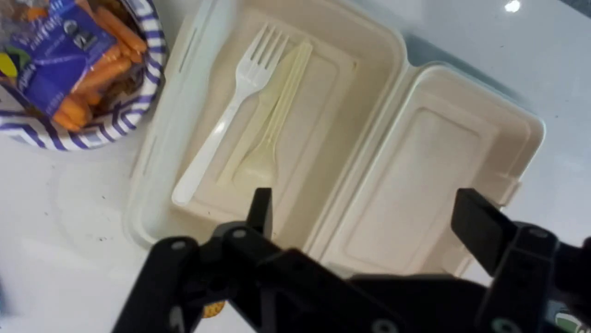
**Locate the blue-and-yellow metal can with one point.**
Not in this picture

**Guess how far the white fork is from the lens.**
About 298mm

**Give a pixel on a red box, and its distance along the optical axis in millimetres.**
Red box not visible

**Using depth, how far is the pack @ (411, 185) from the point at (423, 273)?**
About 101mm

